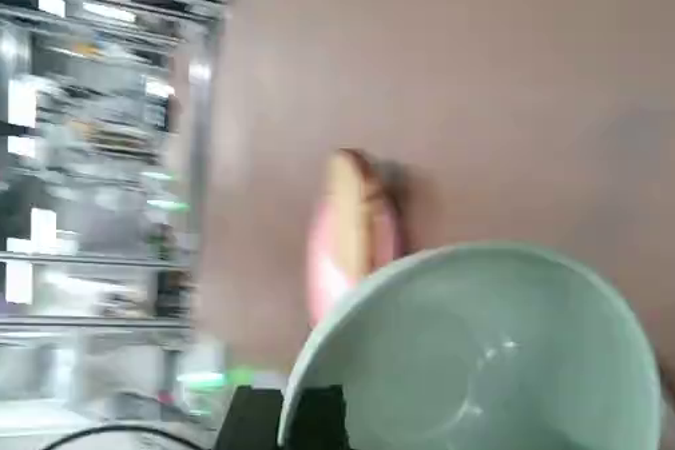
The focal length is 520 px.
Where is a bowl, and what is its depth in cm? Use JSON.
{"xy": [495, 365], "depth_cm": 18.2}
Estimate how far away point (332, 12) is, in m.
0.733
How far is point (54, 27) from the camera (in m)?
3.878
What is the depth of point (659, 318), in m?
0.256
